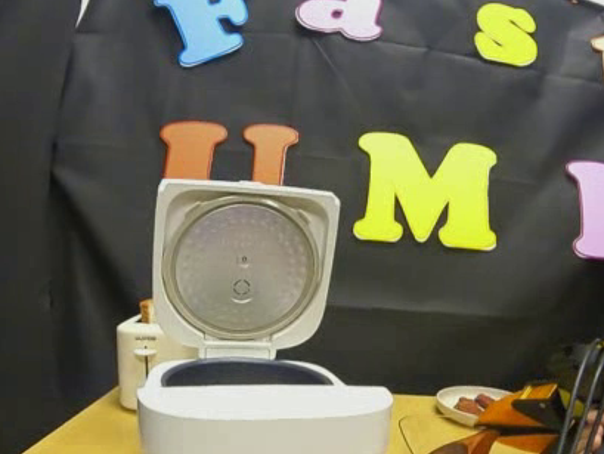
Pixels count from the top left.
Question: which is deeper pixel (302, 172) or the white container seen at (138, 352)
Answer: That's pixel (302, 172).

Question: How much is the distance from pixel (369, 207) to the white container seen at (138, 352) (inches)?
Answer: I'd say 25.0 in.

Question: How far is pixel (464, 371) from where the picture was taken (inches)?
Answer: It's 39.8 in away.

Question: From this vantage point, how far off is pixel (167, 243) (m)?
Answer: Somewhere near 0.546 m.

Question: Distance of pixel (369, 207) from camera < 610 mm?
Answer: Nope.

